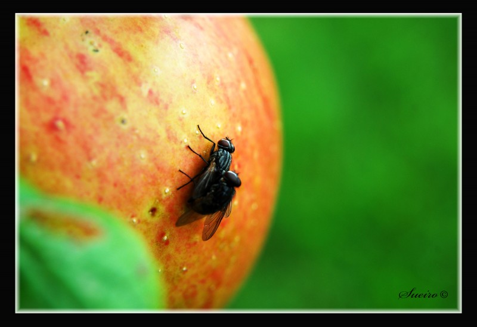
### Compute the real length of the fly at (212,188).
0.4 in

### Tell me the distance between the camera and the apple at (148,129).
2.7 in

### How far is the fly at (212,188) from me, looking through this camera?
2.8 in

### Say the depth of the green leaf.
2.7 in

